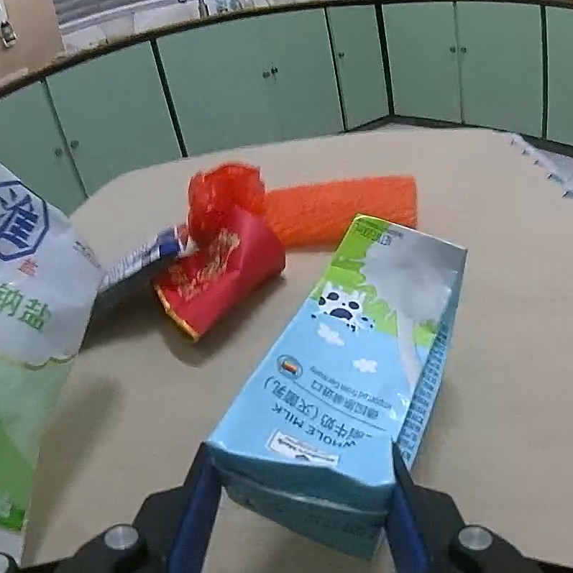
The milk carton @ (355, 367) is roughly 2.1 inches across.
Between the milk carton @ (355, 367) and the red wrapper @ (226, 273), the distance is 5.4 inches.
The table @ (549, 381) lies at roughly 7.3 inches from the camera.
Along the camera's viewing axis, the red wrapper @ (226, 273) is 9.6 inches out.
